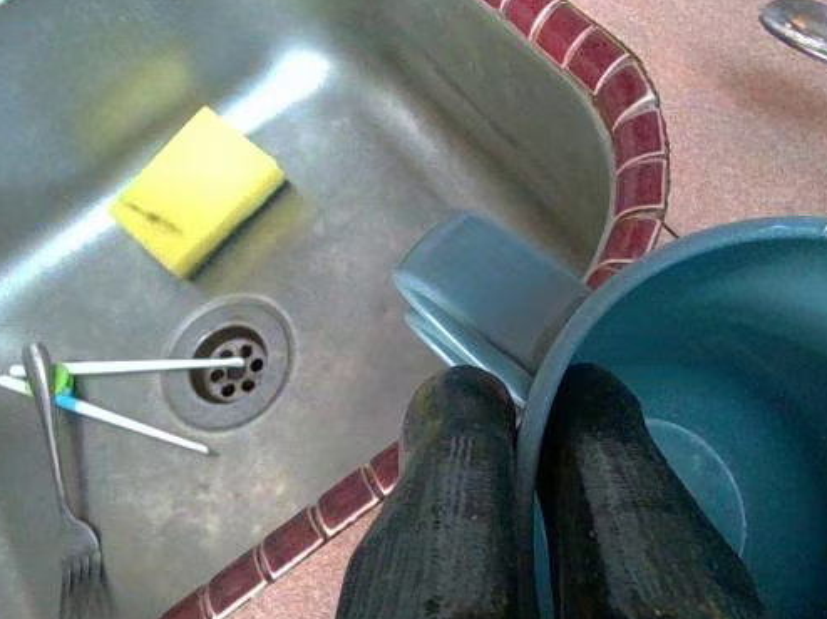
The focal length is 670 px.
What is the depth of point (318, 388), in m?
0.39
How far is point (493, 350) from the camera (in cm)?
9.1
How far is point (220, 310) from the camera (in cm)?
41.6
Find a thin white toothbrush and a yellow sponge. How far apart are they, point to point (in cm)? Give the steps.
Thin white toothbrush: at (7, 382), depth: about 41.8 cm
Yellow sponge: at (208, 179), depth: about 41.0 cm
Gap across the image: about 18.0 cm
Depth gap = 41.8 - 41.0 = 0.8 cm
Straight-line distance = sqrt(gap across the image^2 + depth gap^2) = sqrt(18.0^2 + 0.8^2) = 18.0 cm
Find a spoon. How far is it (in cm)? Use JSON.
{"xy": [807, 25], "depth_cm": 17.1}
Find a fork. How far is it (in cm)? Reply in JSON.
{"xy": [82, 594], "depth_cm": 37.1}
